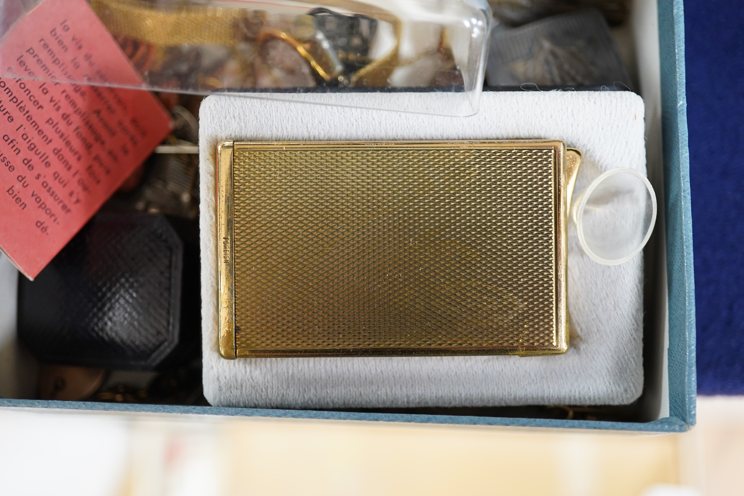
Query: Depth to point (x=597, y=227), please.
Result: 17.8 centimetres or so.
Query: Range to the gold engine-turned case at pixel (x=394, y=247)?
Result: Its depth is about 17.4 centimetres.
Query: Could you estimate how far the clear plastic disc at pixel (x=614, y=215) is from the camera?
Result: Close to 17.7 centimetres.
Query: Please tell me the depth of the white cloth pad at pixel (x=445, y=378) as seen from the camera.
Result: Approximately 18.2 centimetres.
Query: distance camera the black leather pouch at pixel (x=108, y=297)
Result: It's roughly 19.0 centimetres from the lens.
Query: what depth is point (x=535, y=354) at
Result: Depth: 17.5 centimetres.
